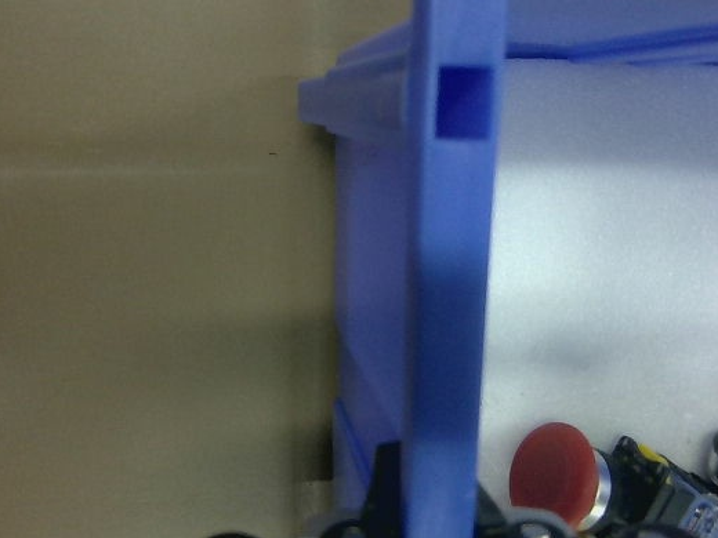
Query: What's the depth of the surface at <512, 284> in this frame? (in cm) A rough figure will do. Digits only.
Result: 23
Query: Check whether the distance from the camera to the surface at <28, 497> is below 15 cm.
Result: no
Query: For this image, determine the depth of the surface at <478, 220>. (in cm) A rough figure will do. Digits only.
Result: 10
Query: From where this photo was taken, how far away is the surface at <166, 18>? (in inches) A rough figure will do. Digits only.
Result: 8
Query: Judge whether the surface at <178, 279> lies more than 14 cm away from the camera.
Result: yes
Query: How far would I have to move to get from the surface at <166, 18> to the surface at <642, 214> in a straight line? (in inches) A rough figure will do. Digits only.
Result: 7
